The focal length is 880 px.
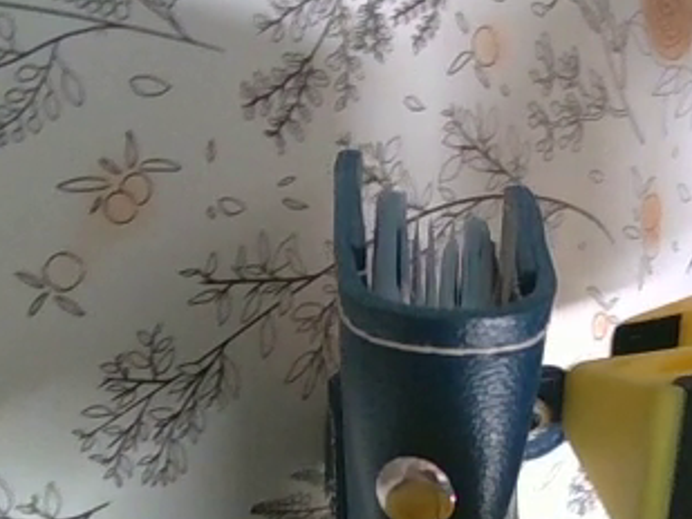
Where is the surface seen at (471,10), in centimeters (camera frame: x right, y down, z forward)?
(2.7, -5.4, 18.8)

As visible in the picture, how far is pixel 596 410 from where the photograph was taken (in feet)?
0.507

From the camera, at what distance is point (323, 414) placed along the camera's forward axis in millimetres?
165

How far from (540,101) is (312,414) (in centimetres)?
9.8

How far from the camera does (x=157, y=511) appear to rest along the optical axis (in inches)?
5.51

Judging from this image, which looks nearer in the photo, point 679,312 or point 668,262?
point 679,312

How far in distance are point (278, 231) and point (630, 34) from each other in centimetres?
13.8

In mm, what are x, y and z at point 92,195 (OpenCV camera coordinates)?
(-36, -9, 129)

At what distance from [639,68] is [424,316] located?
0.656 ft

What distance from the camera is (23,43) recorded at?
120 millimetres

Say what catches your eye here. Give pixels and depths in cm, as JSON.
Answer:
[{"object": "metal snap stud", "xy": [415, 493], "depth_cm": 7.5}]

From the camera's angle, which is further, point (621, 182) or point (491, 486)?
point (621, 182)

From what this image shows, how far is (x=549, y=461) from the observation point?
0.734 feet

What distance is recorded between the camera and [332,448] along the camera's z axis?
158 millimetres

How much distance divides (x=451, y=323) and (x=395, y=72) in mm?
110

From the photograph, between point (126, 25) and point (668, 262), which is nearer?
point (126, 25)

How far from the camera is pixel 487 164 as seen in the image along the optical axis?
0.196 m

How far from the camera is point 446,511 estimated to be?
0.248 ft
